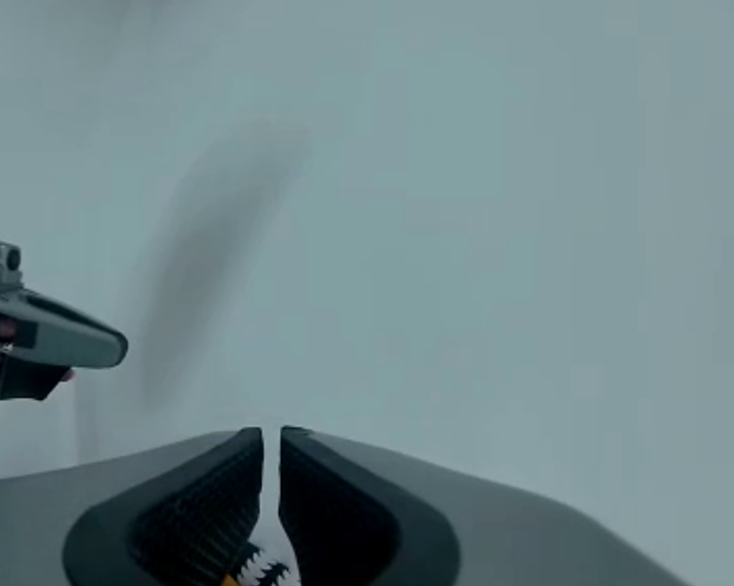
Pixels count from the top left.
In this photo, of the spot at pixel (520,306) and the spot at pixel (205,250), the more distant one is the spot at pixel (205,250).
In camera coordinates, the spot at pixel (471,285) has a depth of 39.5 cm.
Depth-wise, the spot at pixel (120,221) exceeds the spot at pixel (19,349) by 54.9 cm.
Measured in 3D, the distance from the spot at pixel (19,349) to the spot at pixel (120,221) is 75.5 cm.
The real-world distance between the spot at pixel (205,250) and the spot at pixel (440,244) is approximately 43.9 cm.
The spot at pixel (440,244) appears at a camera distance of 41.0 cm.
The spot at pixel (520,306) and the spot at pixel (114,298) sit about 91.1 cm from each other.
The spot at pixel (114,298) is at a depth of 66.1 cm.
